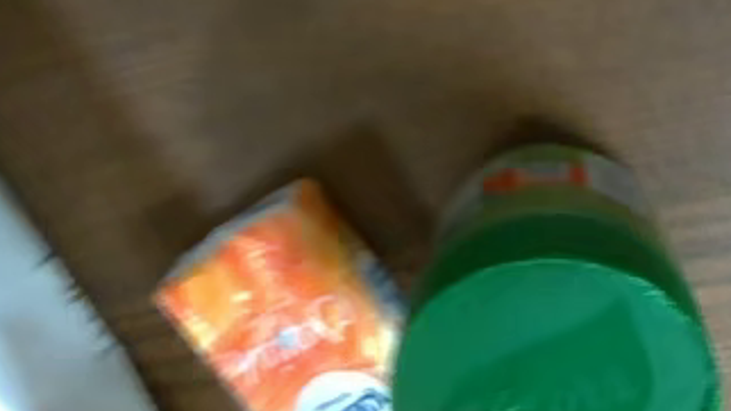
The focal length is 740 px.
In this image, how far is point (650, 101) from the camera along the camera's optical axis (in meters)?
0.201

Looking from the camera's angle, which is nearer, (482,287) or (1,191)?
(482,287)

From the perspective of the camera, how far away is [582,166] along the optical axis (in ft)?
0.609

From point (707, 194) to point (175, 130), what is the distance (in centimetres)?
16.2

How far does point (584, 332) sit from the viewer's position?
0.452 ft

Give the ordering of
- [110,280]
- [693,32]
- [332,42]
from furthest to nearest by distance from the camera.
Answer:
1. [110,280]
2. [332,42]
3. [693,32]

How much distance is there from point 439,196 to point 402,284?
0.106 feet

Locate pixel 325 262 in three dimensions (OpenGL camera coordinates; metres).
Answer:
(-0.010, -0.016, -0.215)

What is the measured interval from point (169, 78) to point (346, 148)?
0.188 feet

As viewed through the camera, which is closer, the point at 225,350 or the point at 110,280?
the point at 225,350

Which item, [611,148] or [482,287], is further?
[611,148]

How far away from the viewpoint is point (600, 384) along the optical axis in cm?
14.1

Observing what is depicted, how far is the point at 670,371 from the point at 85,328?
0.185m

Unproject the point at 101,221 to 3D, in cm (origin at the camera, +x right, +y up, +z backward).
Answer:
(-8.4, -0.5, -25.4)

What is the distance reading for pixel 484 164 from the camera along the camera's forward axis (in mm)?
217

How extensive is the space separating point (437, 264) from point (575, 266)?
3.2cm

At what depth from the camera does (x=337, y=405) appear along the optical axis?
0.226 meters

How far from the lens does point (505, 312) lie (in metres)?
0.140

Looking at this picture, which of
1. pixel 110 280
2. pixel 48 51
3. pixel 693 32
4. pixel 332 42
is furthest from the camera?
pixel 110 280

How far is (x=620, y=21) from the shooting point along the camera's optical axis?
19.6 centimetres

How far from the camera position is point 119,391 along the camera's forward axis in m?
0.246

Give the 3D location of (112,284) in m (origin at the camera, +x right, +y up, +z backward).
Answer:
(-0.083, -0.027, -0.261)

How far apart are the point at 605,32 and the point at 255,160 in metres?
0.111
